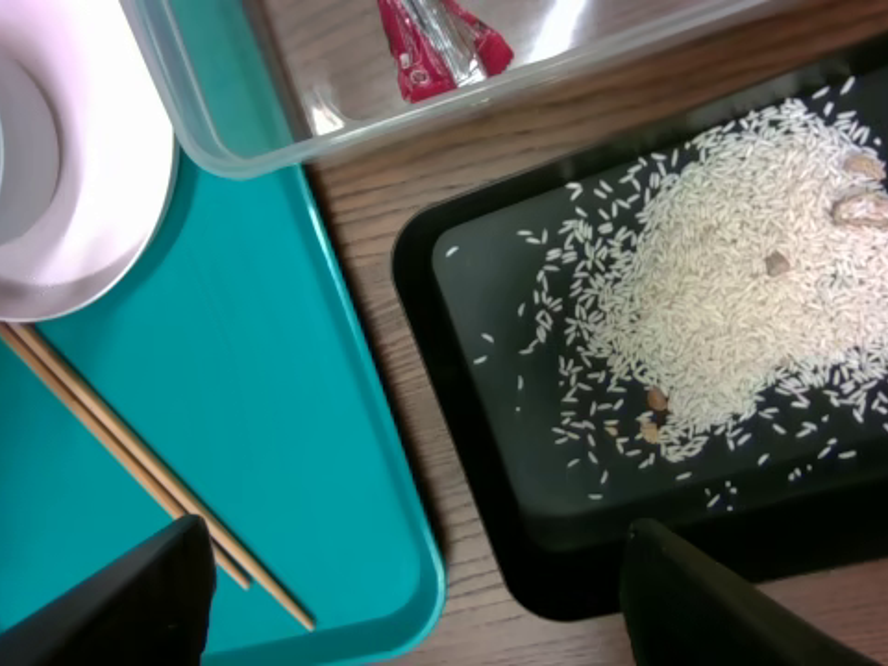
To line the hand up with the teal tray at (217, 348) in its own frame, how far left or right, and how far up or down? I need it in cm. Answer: left: 10.2 cm, down: 6.4 cm
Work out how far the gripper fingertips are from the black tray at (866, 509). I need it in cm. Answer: 26.0 cm
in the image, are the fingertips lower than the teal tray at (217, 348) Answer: yes
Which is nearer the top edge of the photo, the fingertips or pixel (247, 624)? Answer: the fingertips
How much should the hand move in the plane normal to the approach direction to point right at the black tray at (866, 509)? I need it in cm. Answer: right: 19.6 cm, down: 10.8 cm
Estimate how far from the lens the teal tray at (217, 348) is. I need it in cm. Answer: 30.5 cm
